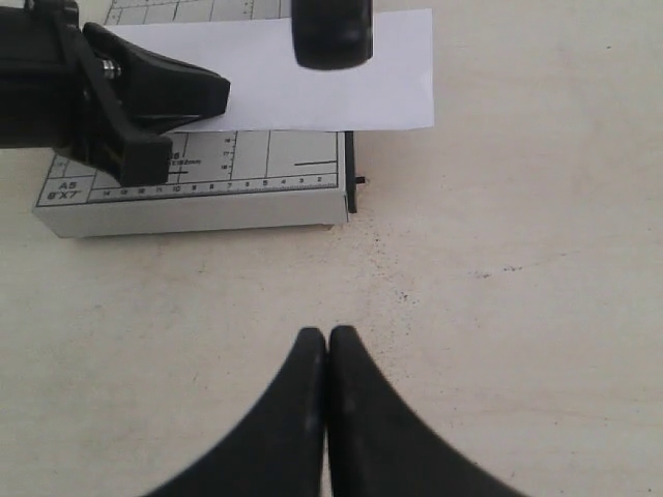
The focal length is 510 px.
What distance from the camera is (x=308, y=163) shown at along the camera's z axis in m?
0.285

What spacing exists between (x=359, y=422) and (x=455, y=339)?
0.192 meters

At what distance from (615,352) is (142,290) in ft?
0.823

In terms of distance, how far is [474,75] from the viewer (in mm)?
359

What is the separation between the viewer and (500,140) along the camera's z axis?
0.324 metres

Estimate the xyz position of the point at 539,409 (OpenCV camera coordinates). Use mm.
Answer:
(96, 84, 235)

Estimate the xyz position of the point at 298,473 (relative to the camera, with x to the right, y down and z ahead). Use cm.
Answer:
(-0.4, 3.0, 6.3)

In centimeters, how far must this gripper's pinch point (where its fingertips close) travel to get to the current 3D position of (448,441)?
14.1

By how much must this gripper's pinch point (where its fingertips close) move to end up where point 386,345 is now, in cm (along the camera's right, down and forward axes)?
(3.0, 2.9, 14.0)

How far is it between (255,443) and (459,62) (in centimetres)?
34.7

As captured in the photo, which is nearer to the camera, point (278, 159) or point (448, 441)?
point (448, 441)

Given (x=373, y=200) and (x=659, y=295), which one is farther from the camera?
(x=373, y=200)

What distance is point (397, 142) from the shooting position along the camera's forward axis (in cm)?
33.4

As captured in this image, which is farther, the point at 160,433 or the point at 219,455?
the point at 160,433

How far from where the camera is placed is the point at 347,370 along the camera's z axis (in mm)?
94

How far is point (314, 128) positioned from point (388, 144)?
5.9 centimetres

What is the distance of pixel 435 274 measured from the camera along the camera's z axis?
0.279 m

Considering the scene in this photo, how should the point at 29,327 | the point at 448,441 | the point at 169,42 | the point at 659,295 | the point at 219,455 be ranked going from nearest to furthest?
the point at 219,455
the point at 448,441
the point at 659,295
the point at 29,327
the point at 169,42

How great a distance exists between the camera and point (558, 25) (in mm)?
375

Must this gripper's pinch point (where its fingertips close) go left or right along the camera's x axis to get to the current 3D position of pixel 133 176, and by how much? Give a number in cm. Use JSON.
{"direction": "left", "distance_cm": 7.9}

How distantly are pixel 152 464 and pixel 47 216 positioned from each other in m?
0.153

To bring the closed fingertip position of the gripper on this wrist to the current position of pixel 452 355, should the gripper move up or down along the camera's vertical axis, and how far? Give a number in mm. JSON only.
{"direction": "down", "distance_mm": 32}

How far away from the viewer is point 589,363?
0.798 ft

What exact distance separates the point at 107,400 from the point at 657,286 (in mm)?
285

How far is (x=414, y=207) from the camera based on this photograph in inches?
12.00

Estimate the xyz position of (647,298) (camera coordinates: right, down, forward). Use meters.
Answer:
(0.159, 0.036, 0.257)

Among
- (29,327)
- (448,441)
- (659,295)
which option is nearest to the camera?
(448,441)
